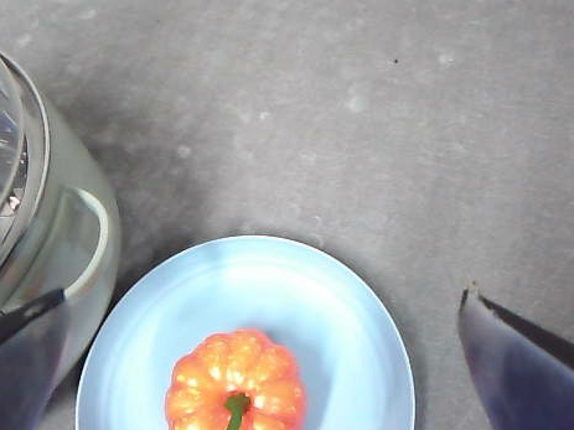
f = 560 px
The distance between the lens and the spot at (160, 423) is three hundred forty-nine millimetres.
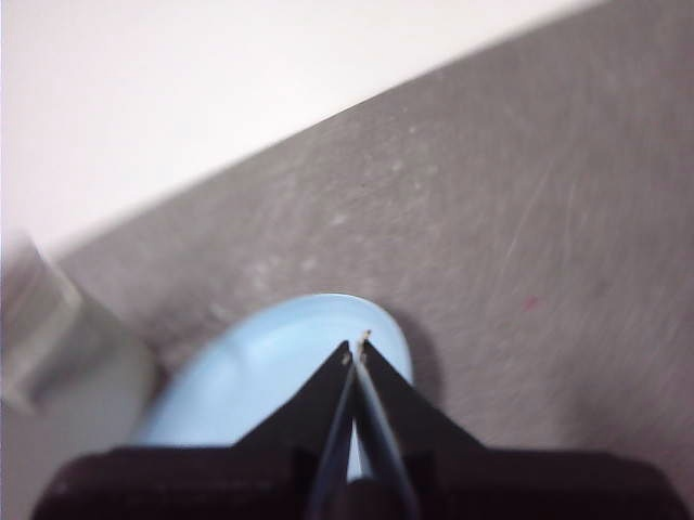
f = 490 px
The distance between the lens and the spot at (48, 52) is seven hundred fifty-three millimetres.
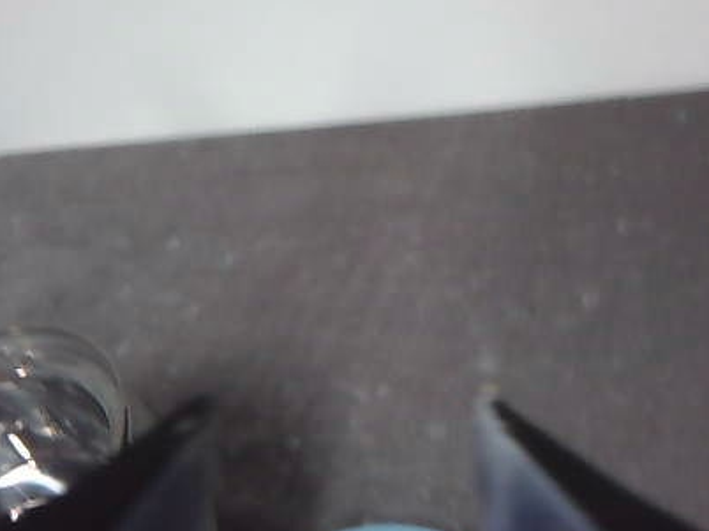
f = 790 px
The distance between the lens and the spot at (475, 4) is seven hundred forty-one millimetres.
